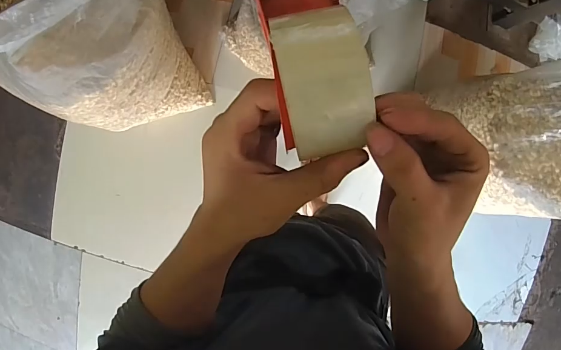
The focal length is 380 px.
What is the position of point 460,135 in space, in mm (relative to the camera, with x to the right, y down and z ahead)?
(109, -23, 207)

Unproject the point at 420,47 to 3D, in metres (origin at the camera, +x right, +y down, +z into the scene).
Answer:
(0.626, -0.555, 1.510)

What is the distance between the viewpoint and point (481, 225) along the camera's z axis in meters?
1.679

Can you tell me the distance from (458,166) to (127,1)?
676 millimetres

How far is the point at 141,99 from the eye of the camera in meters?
1.011

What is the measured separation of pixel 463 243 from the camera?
166.6cm

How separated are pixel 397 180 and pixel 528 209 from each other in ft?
2.554

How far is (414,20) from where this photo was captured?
4.838 ft

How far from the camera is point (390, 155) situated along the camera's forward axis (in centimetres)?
20.3

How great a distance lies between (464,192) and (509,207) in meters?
0.783

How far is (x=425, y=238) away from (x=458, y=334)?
18.6cm

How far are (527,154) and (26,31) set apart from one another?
3.258 feet

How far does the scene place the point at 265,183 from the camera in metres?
0.233

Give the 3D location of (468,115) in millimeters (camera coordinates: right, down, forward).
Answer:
(502, -152, 897)

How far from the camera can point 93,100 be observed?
75.5 centimetres

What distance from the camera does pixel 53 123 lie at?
1418mm

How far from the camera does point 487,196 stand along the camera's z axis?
86.3 centimetres
